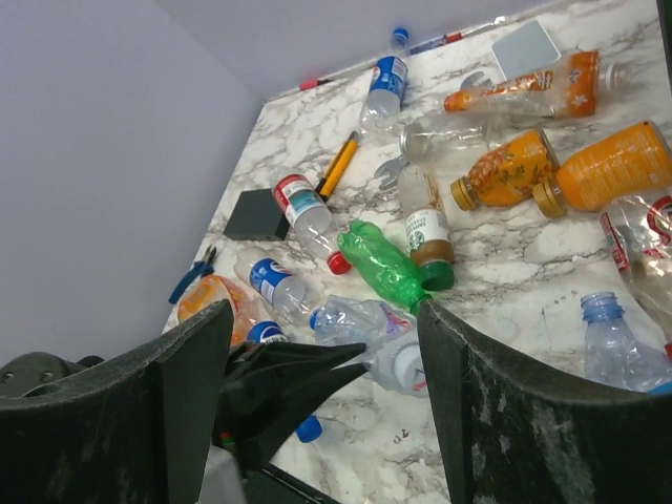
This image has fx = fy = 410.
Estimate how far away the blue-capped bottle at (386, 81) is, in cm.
68.7
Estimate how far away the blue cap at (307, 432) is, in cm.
45.6
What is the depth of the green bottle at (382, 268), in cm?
51.0
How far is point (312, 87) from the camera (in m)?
0.910
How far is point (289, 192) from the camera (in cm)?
65.0
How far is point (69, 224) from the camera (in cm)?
74.7
